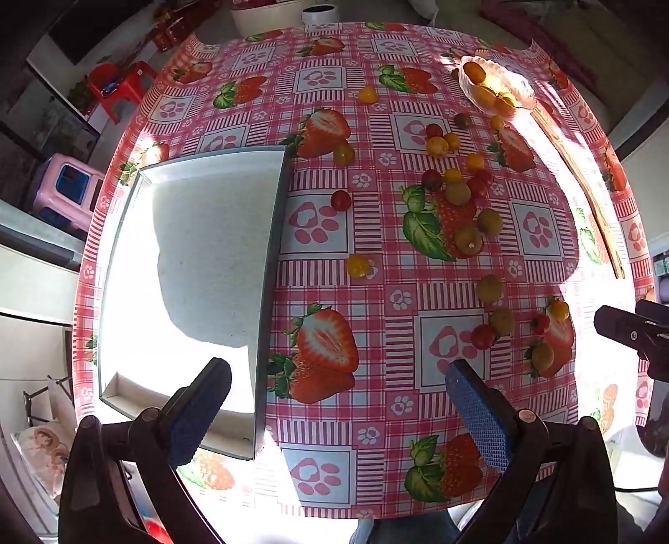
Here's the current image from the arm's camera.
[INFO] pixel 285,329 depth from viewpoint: 224mm
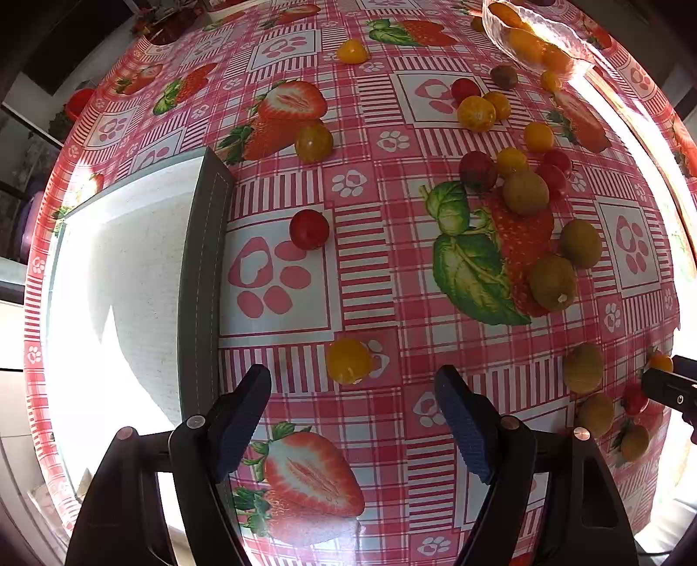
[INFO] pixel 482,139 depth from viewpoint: 136mm
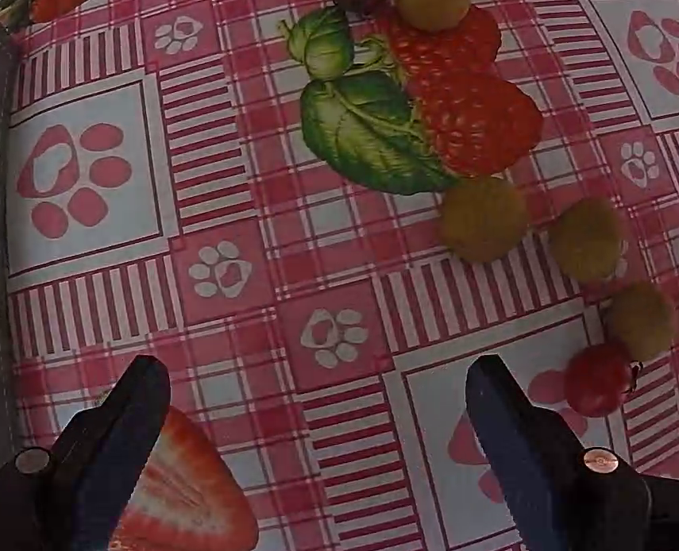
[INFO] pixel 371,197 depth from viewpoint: 155mm
